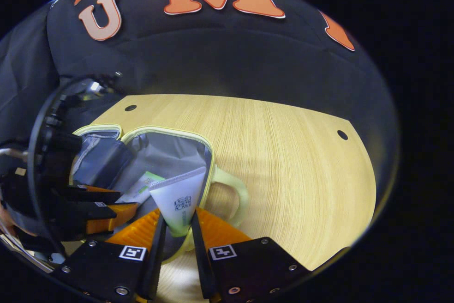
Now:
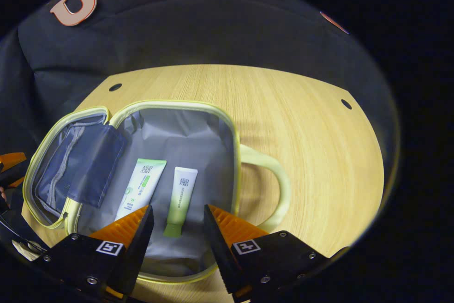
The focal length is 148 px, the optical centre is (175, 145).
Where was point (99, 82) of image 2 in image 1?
[117, 100]
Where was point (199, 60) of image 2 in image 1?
[206, 92]
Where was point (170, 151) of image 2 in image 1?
[164, 168]
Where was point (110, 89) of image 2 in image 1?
[125, 108]
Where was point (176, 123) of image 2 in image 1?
[173, 147]
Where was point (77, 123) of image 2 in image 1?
[94, 134]
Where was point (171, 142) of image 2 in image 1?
[167, 161]
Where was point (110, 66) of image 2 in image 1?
[128, 87]
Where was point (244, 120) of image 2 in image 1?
[231, 150]
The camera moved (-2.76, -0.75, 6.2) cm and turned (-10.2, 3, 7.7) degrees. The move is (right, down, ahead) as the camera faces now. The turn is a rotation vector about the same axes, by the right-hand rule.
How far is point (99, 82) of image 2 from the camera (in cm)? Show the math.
Same point in image 1: (117, 100)
Lens distortion: too large to triangulate
Depth by eye ≈ 58.4 cm
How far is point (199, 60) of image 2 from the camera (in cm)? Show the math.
Same point in image 1: (206, 92)
Lens distortion: too large to triangulate
Depth by eye ≈ 41.9 cm
